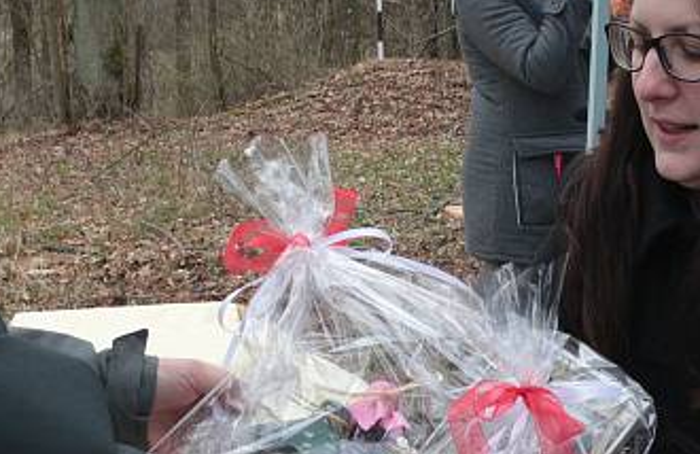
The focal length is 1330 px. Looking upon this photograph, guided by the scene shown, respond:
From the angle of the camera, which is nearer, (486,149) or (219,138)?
(486,149)

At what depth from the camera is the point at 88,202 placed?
9818mm

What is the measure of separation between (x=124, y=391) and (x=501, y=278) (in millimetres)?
597

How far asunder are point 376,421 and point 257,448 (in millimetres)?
155

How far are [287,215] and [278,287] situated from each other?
14 cm

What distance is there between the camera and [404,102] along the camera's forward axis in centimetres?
1316

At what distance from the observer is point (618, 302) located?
202 cm

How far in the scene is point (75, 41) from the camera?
14.1 m

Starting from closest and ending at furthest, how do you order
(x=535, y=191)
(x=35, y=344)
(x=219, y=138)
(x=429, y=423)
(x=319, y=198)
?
(x=35, y=344)
(x=429, y=423)
(x=319, y=198)
(x=535, y=191)
(x=219, y=138)

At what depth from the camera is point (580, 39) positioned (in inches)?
167

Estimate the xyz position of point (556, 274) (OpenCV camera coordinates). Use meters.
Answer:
(0.33, 0.08, 2.15)

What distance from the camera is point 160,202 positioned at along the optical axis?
9460 mm

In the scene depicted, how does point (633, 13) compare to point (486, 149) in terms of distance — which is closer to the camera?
point (633, 13)

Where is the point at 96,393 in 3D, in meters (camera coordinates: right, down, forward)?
(-0.22, 0.14, 1.16)

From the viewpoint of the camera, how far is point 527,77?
421 cm

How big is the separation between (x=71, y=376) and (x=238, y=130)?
11.7 meters

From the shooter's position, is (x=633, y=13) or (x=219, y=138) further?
(x=219, y=138)

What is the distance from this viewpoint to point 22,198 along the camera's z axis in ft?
33.4

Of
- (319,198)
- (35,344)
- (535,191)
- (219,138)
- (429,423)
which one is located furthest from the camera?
(219,138)

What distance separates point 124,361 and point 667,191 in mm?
841

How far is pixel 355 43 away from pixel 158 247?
31.4ft

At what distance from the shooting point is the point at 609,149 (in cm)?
208

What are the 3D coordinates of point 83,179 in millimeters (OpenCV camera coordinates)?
(-2207, -397, 10976)
